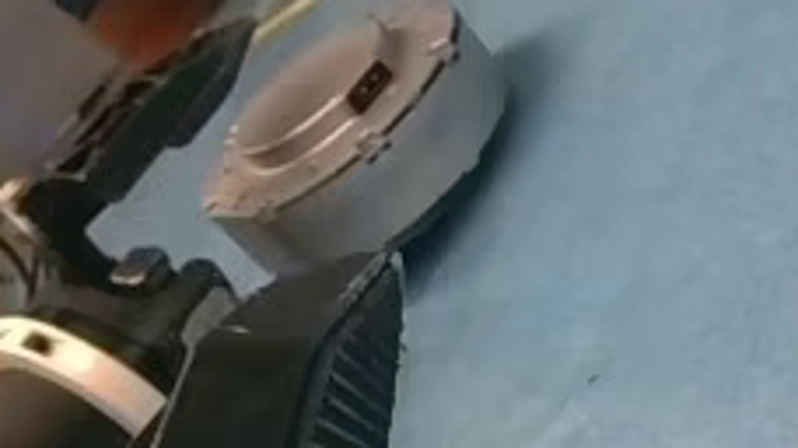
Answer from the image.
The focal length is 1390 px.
How wide must the gripper open to fit around the housing?
[A] 0.100 m
[B] 0.051 m
Answer: [A] 0.100 m
